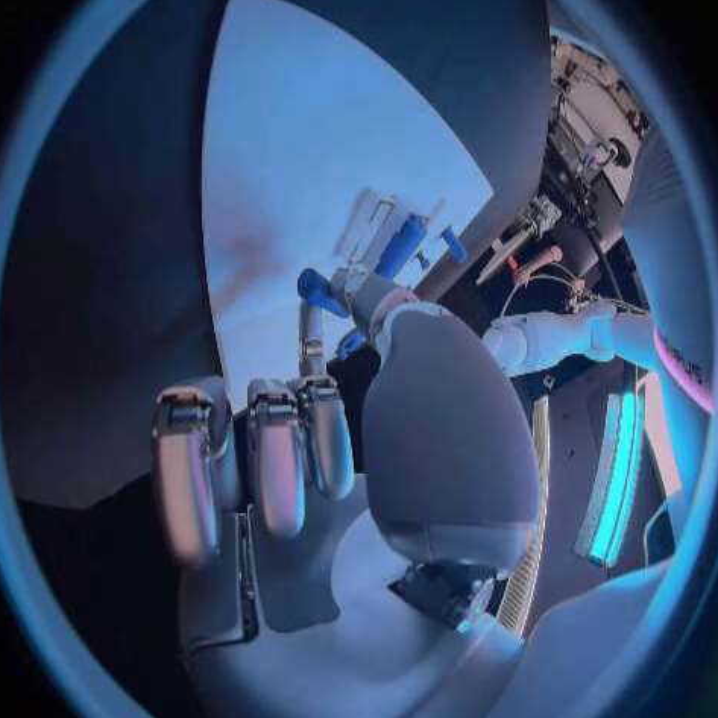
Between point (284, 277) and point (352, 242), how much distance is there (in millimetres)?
61

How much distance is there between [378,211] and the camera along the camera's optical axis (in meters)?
0.141

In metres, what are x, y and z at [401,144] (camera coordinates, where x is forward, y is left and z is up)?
(0.113, -0.031, 0.121)

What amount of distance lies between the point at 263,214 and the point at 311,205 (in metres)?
0.033

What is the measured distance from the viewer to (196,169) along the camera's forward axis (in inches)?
2.26

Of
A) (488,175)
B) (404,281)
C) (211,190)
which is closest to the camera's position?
(211,190)

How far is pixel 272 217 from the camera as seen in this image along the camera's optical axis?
0.105 m

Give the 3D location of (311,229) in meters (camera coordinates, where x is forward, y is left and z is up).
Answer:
(0.133, 0.033, 0.074)

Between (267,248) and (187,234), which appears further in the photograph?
(267,248)

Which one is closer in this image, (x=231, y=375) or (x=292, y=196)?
(x=292, y=196)

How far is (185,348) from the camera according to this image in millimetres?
130

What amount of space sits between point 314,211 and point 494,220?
1.560ft

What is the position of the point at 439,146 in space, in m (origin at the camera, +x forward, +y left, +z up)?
(0.129, -0.069, 0.143)

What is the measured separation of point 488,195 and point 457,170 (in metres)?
0.150

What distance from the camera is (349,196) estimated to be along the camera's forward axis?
129 millimetres

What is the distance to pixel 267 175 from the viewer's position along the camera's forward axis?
0.083 metres

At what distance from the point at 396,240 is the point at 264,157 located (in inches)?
4.95

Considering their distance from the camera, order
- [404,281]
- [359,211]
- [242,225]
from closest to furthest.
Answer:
1. [242,225]
2. [359,211]
3. [404,281]

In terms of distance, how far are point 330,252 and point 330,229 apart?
22mm

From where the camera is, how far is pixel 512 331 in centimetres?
34.8

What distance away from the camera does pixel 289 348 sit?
25.5cm

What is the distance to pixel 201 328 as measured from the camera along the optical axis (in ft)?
0.426

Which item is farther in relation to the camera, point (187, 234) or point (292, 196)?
point (292, 196)
